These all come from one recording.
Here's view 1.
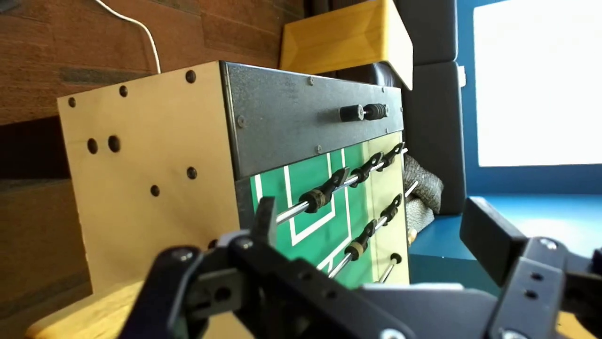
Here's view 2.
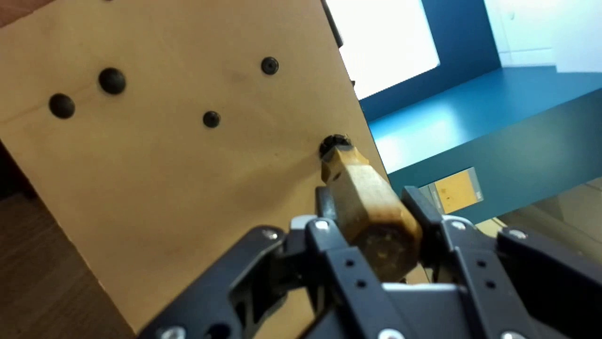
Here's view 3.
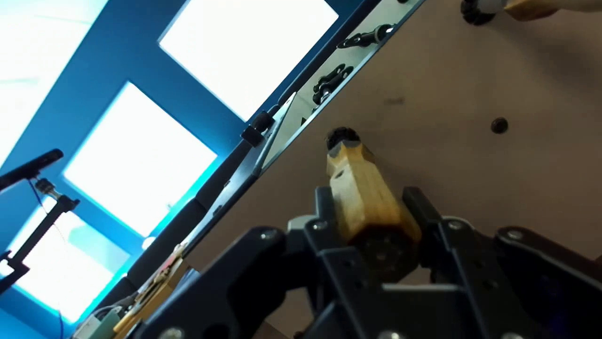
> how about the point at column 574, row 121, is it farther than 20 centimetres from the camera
Yep
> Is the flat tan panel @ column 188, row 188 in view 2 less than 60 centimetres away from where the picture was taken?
Yep
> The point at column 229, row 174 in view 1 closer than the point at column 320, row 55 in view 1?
Yep
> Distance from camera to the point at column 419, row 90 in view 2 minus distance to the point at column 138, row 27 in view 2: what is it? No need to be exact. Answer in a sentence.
Behind the point at column 138, row 27 in view 2, at a greater camera distance, sits the point at column 419, row 90 in view 2, by 342 centimetres.
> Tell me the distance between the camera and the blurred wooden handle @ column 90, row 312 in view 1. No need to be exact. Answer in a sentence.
Measured from the camera, the blurred wooden handle @ column 90, row 312 in view 1 is 25 centimetres away.
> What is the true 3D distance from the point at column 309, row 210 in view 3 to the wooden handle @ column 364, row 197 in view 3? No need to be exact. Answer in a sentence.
The point at column 309, row 210 in view 3 and the wooden handle @ column 364, row 197 in view 3 sit about 19 centimetres from each other.
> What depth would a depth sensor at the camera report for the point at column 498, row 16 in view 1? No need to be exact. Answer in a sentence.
Looking through the camera, the point at column 498, row 16 in view 1 is about 323 centimetres away.
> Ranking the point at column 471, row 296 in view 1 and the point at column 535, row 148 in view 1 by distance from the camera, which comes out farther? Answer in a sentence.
Checking the point at column 471, row 296 in view 1 against the point at column 535, row 148 in view 1, the farther from the camera turns out to be the point at column 535, row 148 in view 1.
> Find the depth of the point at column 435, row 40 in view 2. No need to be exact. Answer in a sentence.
The range from the camera to the point at column 435, row 40 in view 2 is 355 centimetres.
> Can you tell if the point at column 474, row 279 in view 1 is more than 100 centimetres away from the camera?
Yep
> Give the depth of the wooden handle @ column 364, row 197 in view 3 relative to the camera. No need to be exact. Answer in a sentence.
The camera sees the wooden handle @ column 364, row 197 in view 3 at a depth of 14 centimetres.
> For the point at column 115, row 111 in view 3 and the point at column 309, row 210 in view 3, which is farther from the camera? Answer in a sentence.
Between the point at column 115, row 111 in view 3 and the point at column 309, row 210 in view 3, the more distant from the lens is the point at column 115, row 111 in view 3.
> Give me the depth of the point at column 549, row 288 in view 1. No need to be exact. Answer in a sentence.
The z-distance from the camera to the point at column 549, row 288 in view 1 is 9 centimetres.
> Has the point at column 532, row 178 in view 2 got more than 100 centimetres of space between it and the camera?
Yep
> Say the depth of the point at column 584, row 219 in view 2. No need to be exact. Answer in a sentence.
The photo places the point at column 584, row 219 in view 2 at a depth of 306 centimetres.
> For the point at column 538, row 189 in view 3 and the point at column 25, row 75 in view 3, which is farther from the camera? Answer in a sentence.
Given the point at column 538, row 189 in view 3 and the point at column 25, row 75 in view 3, the farther one from the lens is the point at column 25, row 75 in view 3.
